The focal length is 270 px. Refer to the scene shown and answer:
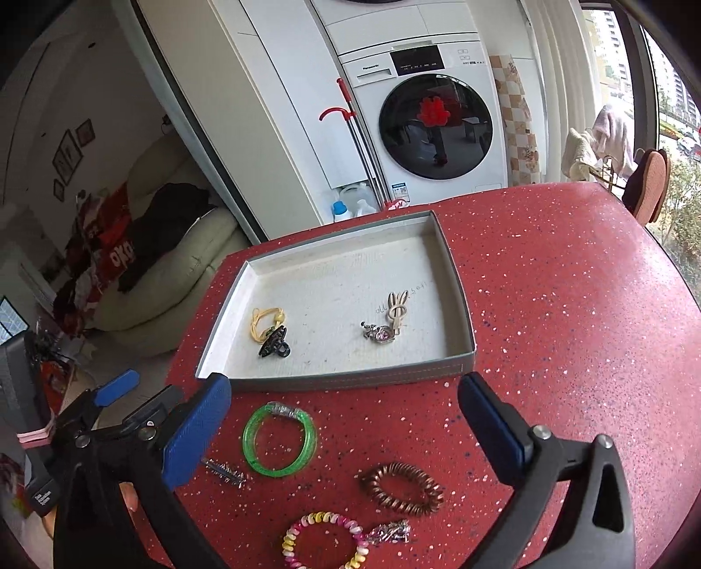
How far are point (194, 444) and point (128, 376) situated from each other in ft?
0.683

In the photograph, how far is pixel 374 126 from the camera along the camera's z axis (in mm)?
946

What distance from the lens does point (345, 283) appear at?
332mm

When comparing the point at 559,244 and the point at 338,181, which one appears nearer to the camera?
the point at 559,244

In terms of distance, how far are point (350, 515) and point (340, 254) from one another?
1.046 feet

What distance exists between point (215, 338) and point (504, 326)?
32.6 cm

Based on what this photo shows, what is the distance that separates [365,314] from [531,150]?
126.5cm

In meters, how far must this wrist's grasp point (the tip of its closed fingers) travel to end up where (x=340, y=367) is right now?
0.128

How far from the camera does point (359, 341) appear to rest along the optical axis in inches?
10.46

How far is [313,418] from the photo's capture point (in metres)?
0.229

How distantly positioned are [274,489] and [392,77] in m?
1.210

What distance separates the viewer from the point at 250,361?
302mm

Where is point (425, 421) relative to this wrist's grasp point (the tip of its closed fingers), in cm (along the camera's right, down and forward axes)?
(6.4, 6.1, 6.4)

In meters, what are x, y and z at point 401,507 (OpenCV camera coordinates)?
(0.041, 0.146, 0.143)

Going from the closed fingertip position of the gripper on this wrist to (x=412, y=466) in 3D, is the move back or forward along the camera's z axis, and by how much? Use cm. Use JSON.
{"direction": "forward", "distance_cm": 3.1}

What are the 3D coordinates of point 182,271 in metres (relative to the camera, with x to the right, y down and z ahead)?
(-0.569, -0.097, 0.828)

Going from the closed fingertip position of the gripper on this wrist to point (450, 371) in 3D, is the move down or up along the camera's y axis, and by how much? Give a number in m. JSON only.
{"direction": "down", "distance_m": 0.022}

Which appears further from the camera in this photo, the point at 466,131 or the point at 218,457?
the point at 466,131

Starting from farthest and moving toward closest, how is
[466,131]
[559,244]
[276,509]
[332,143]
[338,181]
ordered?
1. [338,181]
2. [332,143]
3. [466,131]
4. [559,244]
5. [276,509]

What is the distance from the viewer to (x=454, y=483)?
0.491ft

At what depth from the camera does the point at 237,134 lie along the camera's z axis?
766 millimetres

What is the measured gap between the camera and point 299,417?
0.720ft

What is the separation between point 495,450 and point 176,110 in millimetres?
1185

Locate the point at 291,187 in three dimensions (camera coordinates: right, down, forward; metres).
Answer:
(-0.191, -0.412, 0.925)

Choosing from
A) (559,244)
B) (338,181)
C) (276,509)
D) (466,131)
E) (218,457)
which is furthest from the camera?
(338,181)

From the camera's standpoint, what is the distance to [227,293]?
43.8 centimetres

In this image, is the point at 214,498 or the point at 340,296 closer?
the point at 214,498
